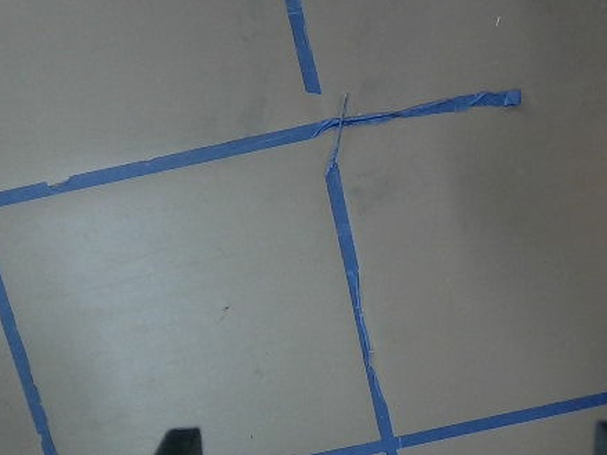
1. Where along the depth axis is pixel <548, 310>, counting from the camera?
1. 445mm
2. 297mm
1.
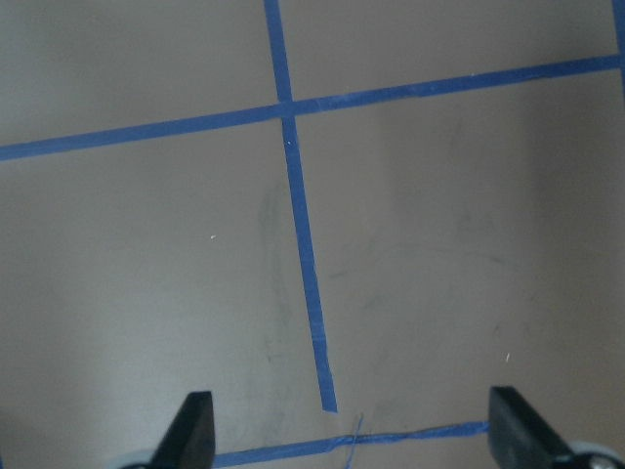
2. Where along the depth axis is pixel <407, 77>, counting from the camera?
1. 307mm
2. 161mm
1.
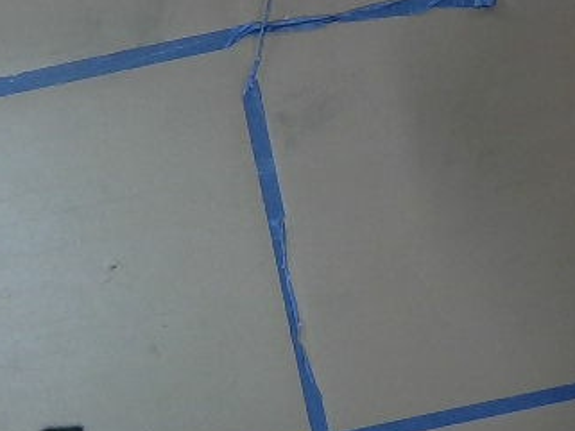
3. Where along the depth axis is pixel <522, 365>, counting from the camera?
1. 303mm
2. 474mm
2.
